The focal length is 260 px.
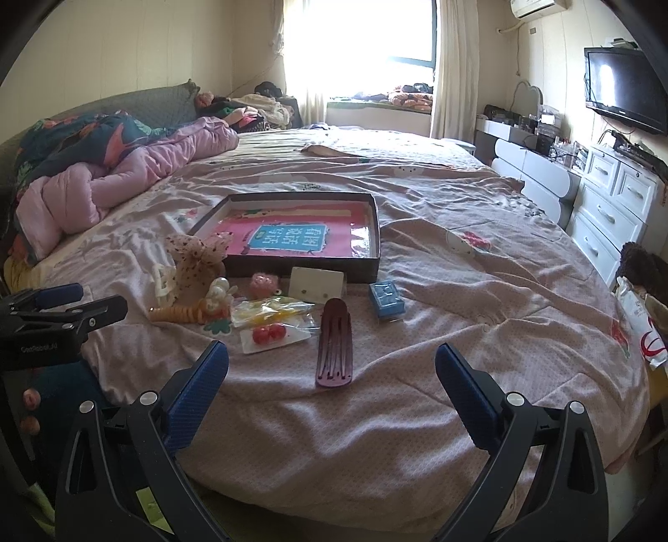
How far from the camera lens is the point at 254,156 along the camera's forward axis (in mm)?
1018

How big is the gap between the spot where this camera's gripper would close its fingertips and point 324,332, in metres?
0.13

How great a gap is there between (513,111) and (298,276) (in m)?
3.19

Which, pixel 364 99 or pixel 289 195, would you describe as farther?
pixel 364 99

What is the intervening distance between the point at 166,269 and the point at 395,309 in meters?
0.31

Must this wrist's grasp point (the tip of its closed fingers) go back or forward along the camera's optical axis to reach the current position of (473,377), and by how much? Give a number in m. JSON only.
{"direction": "back", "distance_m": 0.050}

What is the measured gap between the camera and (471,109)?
2.08 m

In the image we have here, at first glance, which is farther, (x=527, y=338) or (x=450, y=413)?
(x=527, y=338)

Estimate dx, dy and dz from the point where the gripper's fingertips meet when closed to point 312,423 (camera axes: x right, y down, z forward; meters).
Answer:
(-0.015, 0.080, 0.045)

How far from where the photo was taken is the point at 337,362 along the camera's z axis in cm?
22.8

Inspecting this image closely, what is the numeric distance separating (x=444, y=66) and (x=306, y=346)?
9.847ft

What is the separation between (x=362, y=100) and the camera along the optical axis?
246.5 centimetres

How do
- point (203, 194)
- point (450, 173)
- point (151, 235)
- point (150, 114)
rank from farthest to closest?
1. point (150, 114)
2. point (450, 173)
3. point (203, 194)
4. point (151, 235)

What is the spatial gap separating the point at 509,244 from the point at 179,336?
0.52 metres

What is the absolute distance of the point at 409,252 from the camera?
1.238 feet

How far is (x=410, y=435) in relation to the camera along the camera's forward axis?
16.5 cm

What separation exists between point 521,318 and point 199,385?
1.130 feet

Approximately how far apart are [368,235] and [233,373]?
305mm

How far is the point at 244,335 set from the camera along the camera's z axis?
251 millimetres

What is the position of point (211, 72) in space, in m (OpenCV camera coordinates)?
(-1.341, -2.257, 1.965)

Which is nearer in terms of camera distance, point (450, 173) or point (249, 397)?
point (249, 397)

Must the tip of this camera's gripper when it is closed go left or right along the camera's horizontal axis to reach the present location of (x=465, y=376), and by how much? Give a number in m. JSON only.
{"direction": "right", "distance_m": 0.049}

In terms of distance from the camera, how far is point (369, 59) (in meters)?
2.23

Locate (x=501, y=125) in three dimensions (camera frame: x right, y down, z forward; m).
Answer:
(1.510, -1.321, 1.619)

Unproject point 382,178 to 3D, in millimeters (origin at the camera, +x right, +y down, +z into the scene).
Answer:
(143, -266, 671)

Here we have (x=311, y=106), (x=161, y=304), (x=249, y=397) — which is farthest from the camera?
(x=311, y=106)

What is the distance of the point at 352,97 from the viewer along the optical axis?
2506 mm
